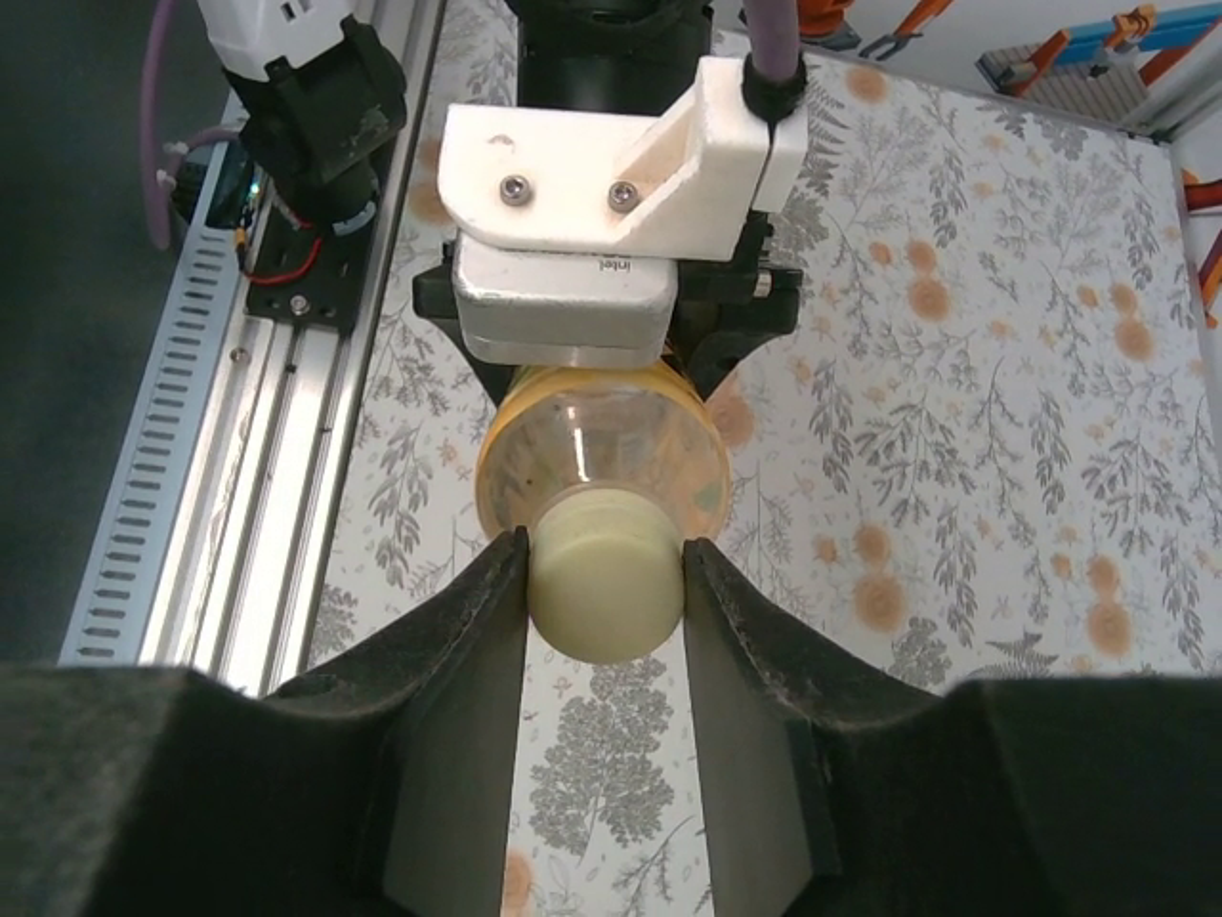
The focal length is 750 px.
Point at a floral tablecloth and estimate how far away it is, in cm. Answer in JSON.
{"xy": [955, 383], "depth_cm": 60.9}
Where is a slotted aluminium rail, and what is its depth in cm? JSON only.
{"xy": [228, 440], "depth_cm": 47.7}
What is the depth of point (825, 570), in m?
0.54
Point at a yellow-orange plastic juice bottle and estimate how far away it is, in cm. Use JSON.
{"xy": [676, 449], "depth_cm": 17.6}
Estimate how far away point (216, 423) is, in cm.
47.9
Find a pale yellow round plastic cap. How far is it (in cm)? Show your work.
Position in the image: (606, 583)
Opposite edges: (605, 488), (605, 663)
Size in pixels = 663 - 488 = 175 px
Real size: about 3.4 cm
Distance from the camera = focal length * real size / size in pixels = 750 * 3.4 / 175 = 14.6 cm
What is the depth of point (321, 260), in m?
0.51
